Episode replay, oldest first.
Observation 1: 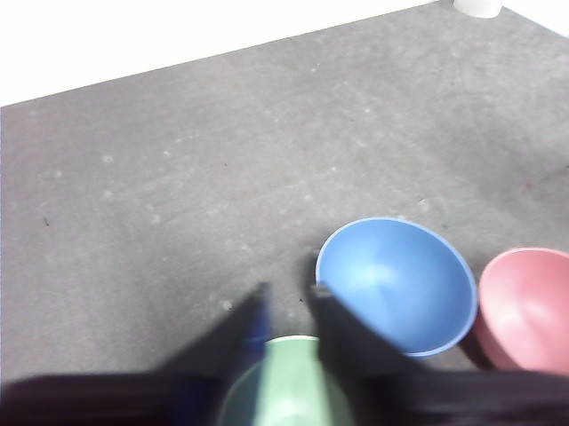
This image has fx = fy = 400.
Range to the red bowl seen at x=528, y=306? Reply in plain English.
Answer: The camera is 452 millimeters from the red bowl seen at x=528, y=306.
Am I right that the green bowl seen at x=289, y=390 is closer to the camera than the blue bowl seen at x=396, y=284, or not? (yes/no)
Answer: Yes.
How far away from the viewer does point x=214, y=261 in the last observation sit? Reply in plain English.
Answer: I'd estimate 478 millimeters.
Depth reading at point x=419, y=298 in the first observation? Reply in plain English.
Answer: About 431 millimeters.
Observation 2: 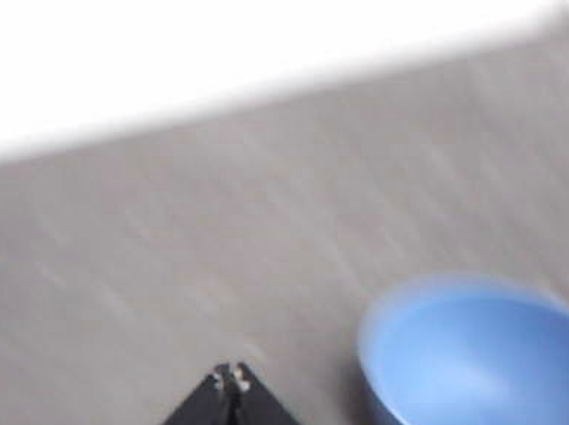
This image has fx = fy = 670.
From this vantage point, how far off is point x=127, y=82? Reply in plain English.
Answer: Point x=127, y=82 sits about 839 millimeters away.
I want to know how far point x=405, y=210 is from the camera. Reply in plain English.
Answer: Point x=405, y=210 sits about 675 millimeters away.
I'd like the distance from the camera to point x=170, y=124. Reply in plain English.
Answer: Point x=170, y=124 sits about 856 millimeters away.
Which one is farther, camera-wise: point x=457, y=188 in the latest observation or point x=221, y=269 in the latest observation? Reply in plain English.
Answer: Point x=457, y=188 in the latest observation is the farther one.
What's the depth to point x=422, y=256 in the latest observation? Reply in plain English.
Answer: It's roughly 609 millimeters from the lens.
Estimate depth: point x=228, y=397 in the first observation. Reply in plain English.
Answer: About 83 millimeters from the camera.
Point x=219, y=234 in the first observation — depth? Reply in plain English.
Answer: Point x=219, y=234 in the first observation sits about 505 millimeters away.
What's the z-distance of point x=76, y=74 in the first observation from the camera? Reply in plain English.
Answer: Depth: 692 millimeters.
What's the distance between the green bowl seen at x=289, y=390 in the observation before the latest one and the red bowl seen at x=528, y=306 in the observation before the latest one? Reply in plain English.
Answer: Roughly 285 millimeters.
